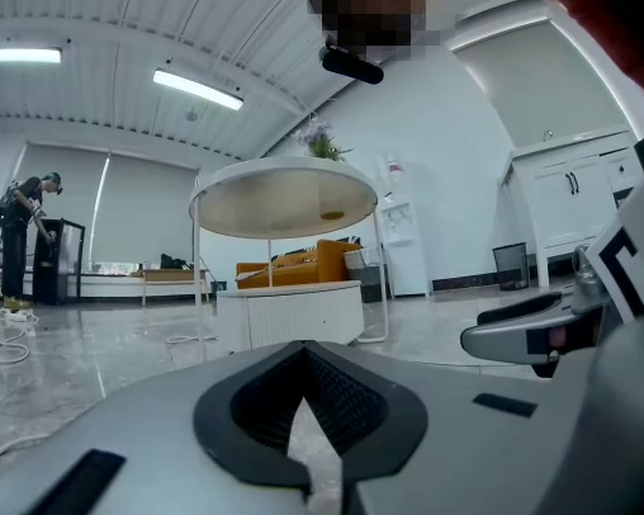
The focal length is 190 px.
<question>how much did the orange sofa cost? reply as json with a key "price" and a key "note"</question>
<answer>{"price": null, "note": "can't tell the price from a photo"}</answer>
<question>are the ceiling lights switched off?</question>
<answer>no, they're on</answer>
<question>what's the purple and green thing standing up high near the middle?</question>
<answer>a plant with purple flowers</answer>
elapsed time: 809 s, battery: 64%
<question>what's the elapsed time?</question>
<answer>809 s</answer>
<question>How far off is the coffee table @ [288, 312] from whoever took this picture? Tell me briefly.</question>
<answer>Depth: 0.40 meters.</answer>
